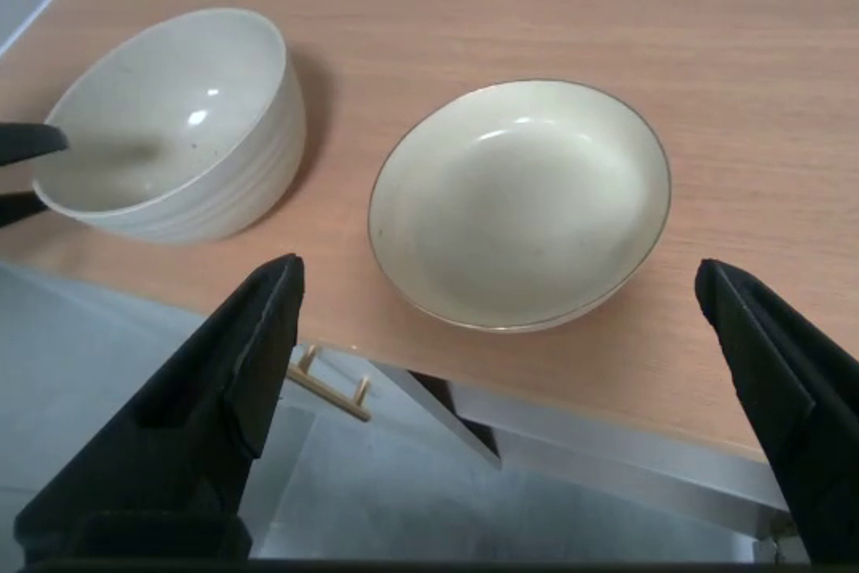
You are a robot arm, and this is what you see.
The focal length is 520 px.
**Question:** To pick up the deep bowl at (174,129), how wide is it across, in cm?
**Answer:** My estimate is 14.8 centimetres.

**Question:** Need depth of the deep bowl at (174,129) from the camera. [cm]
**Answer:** About 34.4 centimetres.

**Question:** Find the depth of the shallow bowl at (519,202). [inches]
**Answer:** Maybe 11.6 inches.

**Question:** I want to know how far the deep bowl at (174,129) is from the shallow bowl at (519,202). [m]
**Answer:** Looks like 0.237 metres.

